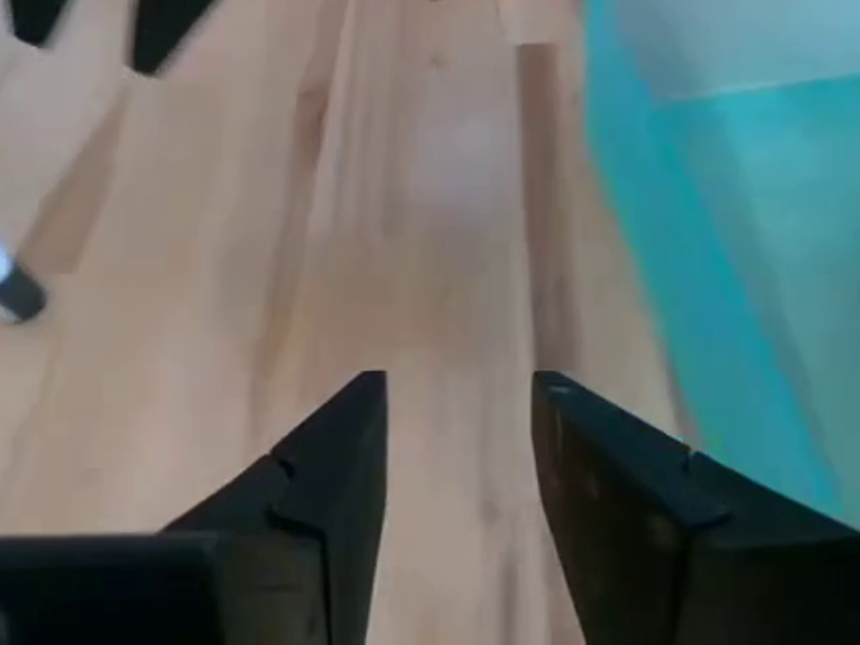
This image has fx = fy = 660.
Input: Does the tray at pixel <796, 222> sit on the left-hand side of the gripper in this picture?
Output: No
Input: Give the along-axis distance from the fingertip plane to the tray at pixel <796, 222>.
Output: Approximately 6 inches
